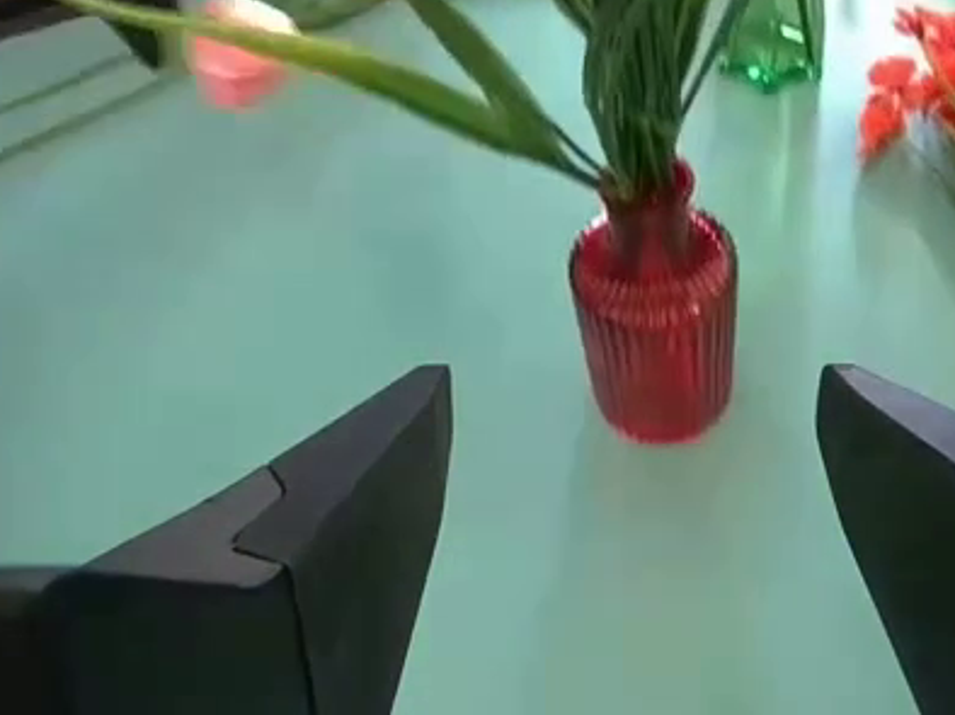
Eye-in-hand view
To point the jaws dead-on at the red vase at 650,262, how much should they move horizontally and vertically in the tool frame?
Right 0.012 m; down 0.031 m

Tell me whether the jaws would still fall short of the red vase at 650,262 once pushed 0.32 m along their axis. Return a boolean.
False

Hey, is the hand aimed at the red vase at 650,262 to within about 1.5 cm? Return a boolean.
False

